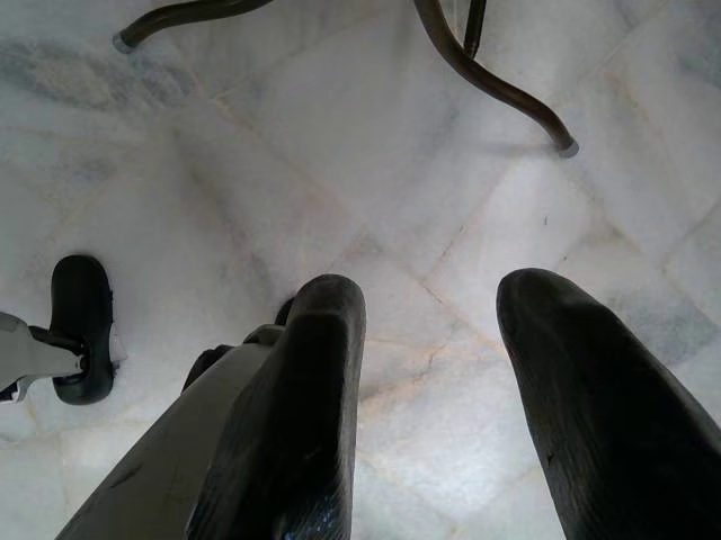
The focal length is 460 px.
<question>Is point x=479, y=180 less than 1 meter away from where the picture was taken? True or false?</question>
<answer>true</answer>
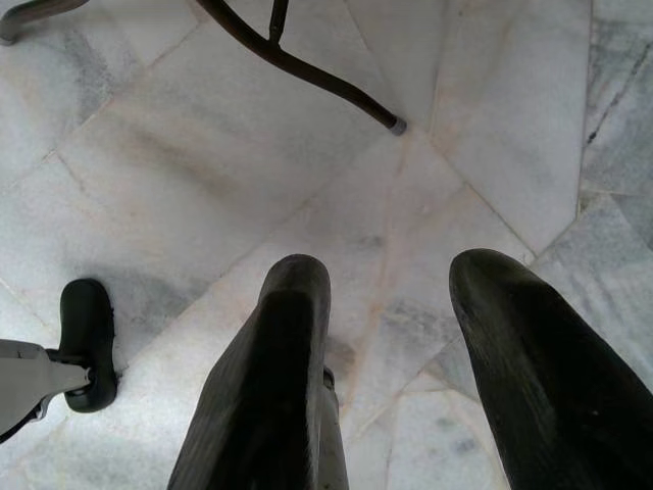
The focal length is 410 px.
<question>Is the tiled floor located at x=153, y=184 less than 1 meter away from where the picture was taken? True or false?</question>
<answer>true</answer>
